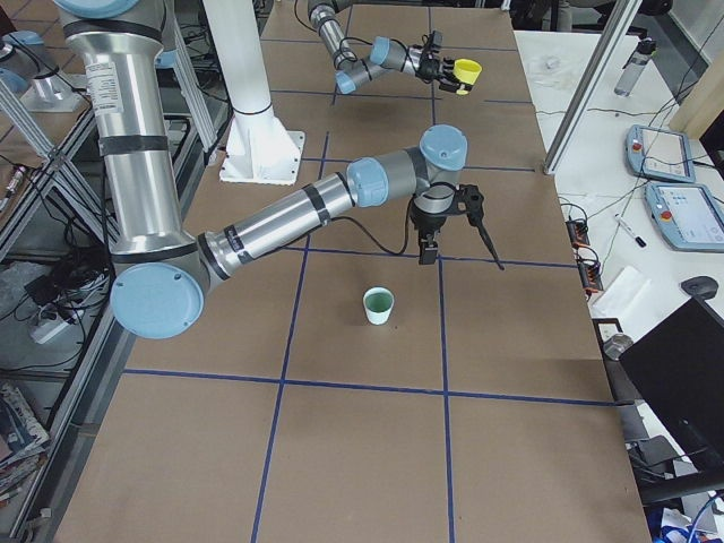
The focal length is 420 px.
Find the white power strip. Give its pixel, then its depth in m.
(40, 334), 1.867 m
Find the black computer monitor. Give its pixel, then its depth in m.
(678, 365), 0.825 m
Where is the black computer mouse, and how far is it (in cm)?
(699, 285), 127.6 cm
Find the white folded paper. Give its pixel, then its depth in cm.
(625, 296), 126.4 cm
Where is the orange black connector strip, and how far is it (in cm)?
(578, 231), 138.2 cm
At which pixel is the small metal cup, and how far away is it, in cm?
(615, 345), 109.0 cm
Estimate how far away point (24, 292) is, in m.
1.97
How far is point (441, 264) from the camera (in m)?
1.23
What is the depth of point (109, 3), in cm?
49.6
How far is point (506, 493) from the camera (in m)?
0.89
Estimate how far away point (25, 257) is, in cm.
210.5
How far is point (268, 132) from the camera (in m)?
1.35
